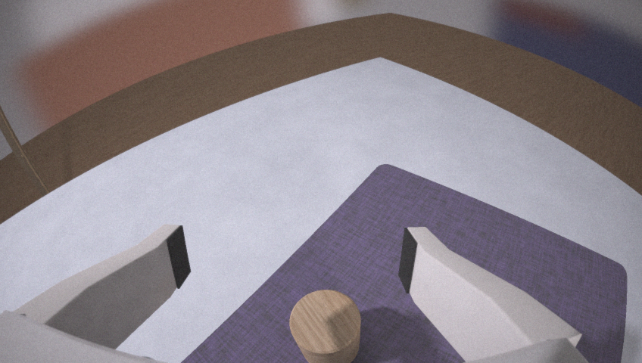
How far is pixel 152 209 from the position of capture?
0.359 meters

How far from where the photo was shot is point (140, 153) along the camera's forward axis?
474 millimetres

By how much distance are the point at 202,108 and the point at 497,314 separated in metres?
2.728

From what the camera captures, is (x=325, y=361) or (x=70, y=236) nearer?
(x=325, y=361)

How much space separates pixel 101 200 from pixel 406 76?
0.631 m

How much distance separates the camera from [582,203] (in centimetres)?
28.9

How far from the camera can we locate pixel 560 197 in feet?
0.995

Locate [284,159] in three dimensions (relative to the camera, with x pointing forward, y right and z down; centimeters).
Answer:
(41.2, -5.1, -3.1)

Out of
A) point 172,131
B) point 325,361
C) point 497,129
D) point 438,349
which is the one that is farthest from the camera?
point 172,131

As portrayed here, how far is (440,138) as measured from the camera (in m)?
0.417

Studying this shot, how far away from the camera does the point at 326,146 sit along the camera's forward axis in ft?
1.397

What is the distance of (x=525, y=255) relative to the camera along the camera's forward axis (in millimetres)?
253

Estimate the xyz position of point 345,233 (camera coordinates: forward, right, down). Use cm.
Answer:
(30.5, 2.5, 5.4)

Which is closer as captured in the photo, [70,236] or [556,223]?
[556,223]

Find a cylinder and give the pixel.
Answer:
(326,327)

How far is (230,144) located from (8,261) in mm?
459

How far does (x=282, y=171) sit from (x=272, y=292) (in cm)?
17.6

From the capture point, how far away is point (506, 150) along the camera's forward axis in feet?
1.262
